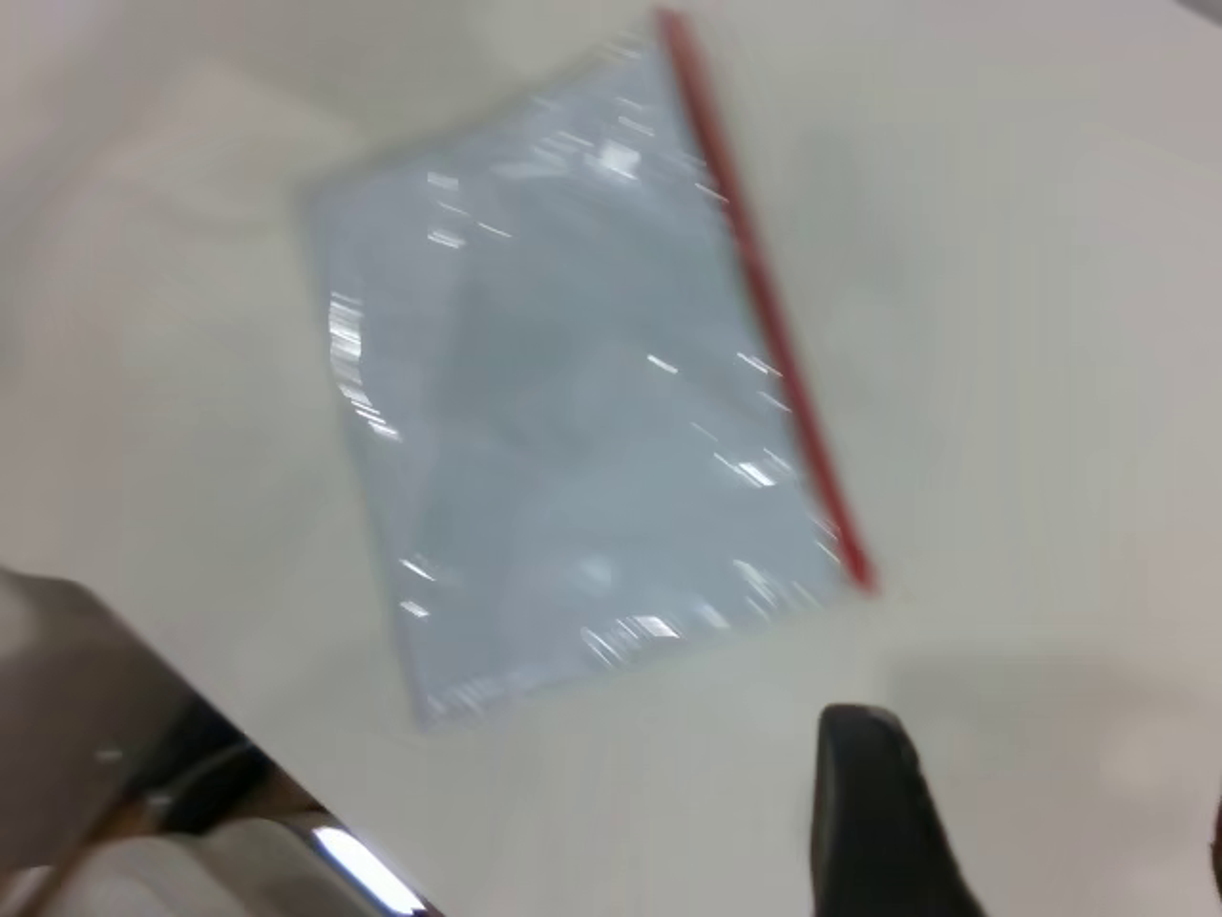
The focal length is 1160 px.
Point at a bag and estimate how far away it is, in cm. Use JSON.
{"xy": [571, 383], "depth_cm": 59.8}
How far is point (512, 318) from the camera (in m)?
0.612
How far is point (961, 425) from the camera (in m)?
0.546
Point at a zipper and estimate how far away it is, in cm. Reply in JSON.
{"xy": [772, 325], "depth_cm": 57.6}
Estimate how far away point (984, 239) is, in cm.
55.7
